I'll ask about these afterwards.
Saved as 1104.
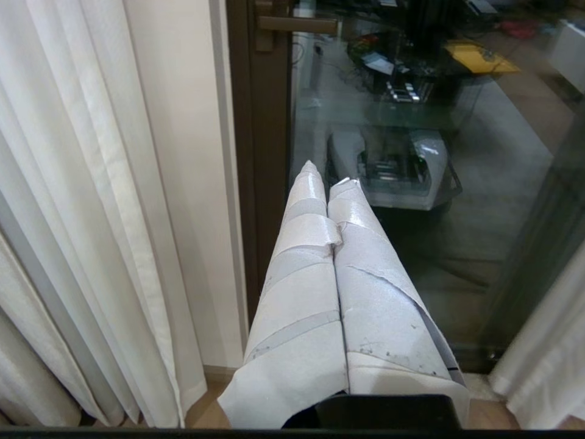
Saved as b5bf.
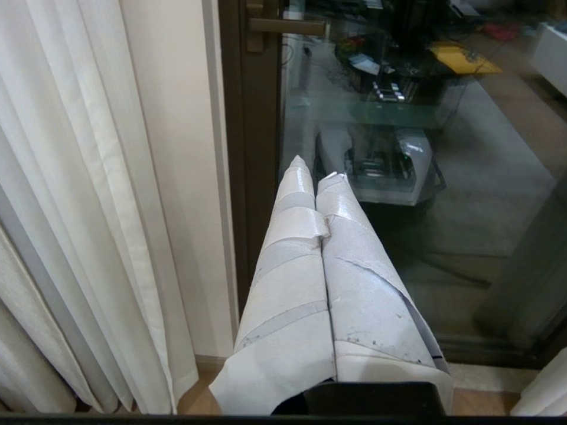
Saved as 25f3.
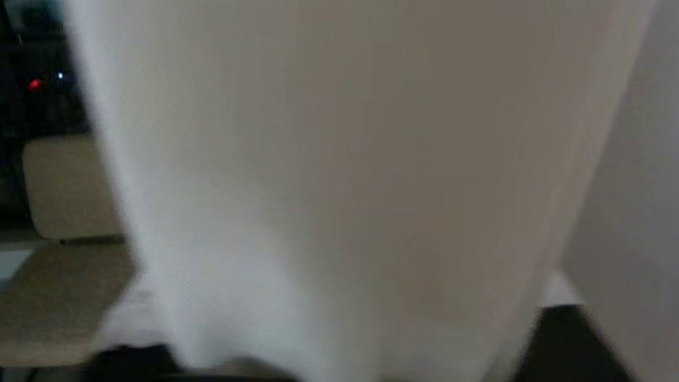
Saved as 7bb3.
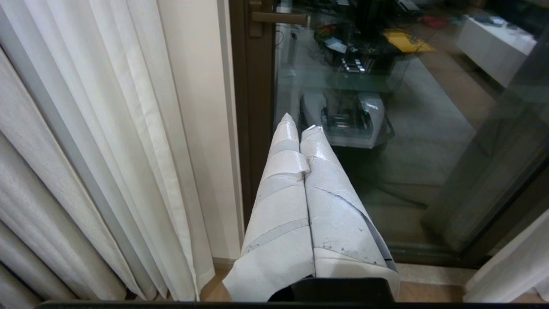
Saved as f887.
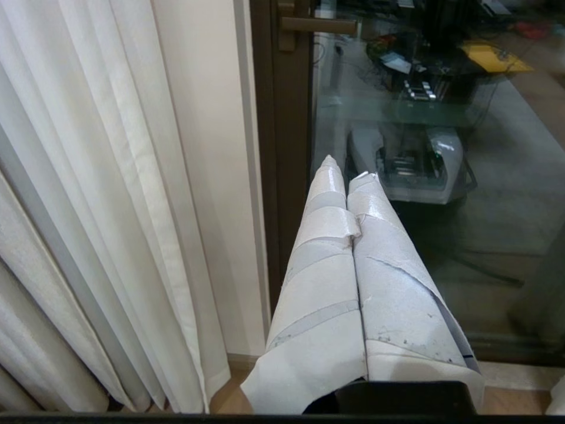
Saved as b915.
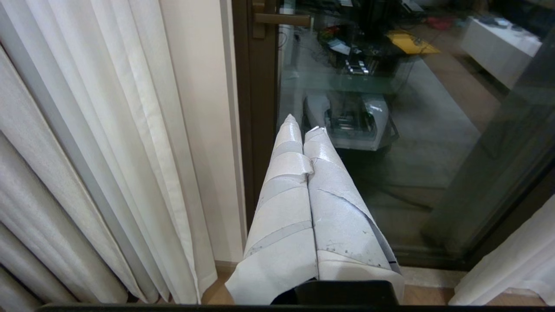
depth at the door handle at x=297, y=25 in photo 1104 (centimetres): 57.4
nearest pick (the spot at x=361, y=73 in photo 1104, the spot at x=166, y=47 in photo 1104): spot at x=166, y=47 in photo 1104
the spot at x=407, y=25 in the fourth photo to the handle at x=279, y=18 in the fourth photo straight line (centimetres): 30.1
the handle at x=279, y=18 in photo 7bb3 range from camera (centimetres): 56.5
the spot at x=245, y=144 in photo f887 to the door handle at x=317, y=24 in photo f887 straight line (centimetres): 23.3
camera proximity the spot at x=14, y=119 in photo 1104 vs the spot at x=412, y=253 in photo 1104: spot at x=14, y=119 in photo 1104
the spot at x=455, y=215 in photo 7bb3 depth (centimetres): 107.8
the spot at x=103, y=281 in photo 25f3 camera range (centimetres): 146.7
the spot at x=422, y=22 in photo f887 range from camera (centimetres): 61.0
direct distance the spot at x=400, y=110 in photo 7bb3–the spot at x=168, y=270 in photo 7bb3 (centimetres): 84.9
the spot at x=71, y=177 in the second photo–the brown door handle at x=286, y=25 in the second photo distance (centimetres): 38.9
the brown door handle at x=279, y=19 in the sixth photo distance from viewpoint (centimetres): 57.0
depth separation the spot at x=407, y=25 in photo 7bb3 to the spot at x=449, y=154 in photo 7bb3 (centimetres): 25.1
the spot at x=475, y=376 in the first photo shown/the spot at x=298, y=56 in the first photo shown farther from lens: spot at x=475, y=376 in the first photo shown
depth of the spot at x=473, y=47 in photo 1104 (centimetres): 64.5
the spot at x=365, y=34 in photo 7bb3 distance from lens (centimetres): 64.5
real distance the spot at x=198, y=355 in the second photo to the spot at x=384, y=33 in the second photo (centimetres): 99.7
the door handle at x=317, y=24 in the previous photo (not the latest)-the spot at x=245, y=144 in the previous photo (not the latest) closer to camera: door handle at x=317, y=24 in the previous photo (not the latest)
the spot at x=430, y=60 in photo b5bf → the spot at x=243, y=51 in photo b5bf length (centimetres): 32.6
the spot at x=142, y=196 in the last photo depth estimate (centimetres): 64.5
